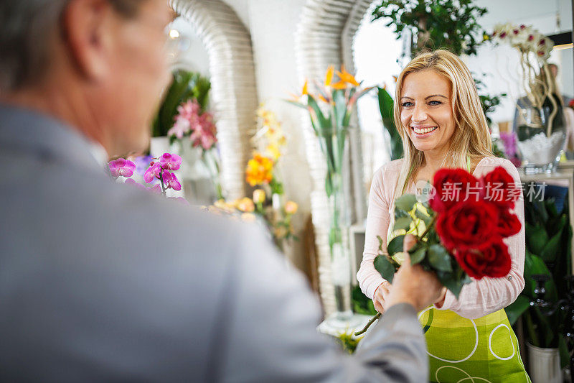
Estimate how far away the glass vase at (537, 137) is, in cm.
227.3
